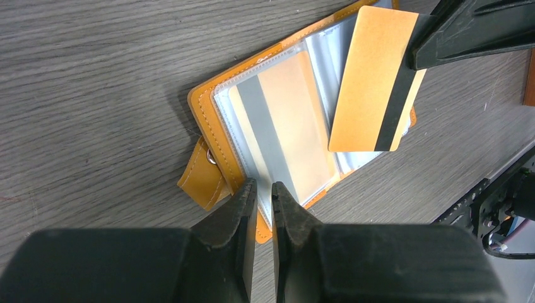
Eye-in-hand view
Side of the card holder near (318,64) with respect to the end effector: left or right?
right

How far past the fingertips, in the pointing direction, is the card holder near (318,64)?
5.4cm

